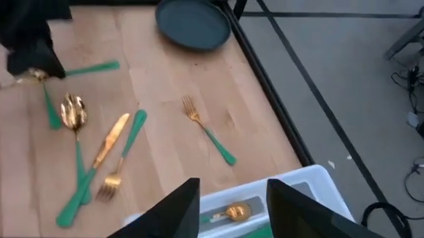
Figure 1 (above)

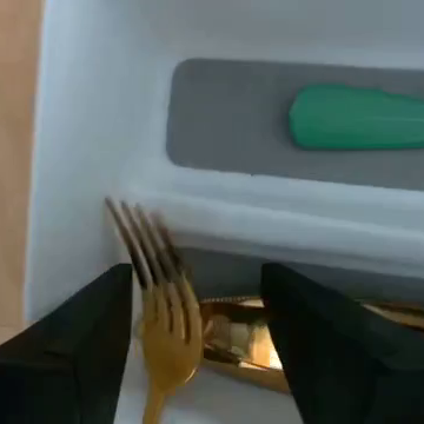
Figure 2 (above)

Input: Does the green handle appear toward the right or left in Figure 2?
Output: Right.
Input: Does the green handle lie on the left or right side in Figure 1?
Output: Left.
